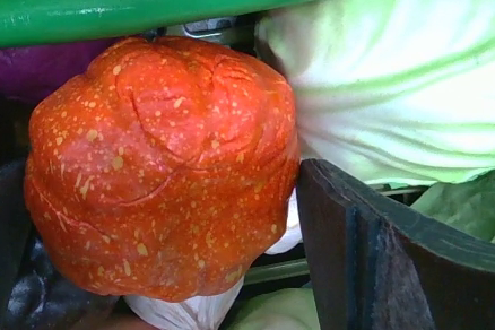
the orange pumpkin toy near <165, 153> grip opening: 7.3 centimeters
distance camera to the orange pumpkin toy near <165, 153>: 10.7 centimeters
